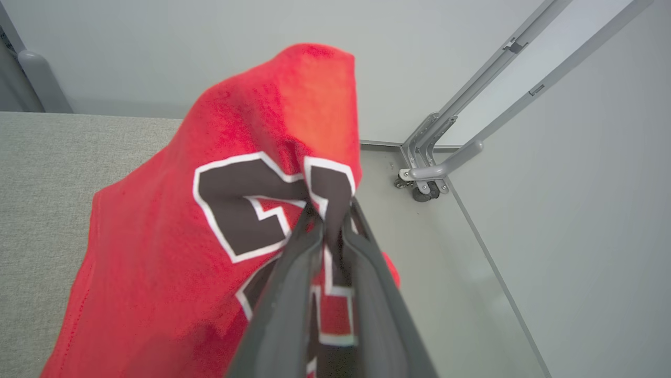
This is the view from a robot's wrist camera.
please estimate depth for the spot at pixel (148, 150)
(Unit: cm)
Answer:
~27.9 centimeters.
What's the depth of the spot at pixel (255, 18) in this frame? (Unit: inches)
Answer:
~18.5 inches.
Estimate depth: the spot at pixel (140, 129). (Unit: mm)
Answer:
~297 millimeters.
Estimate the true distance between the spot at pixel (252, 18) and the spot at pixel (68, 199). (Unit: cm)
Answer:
~41.4 centimeters.
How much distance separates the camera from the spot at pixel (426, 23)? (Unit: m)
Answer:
~0.543 meters.
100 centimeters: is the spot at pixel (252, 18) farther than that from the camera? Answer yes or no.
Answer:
No.
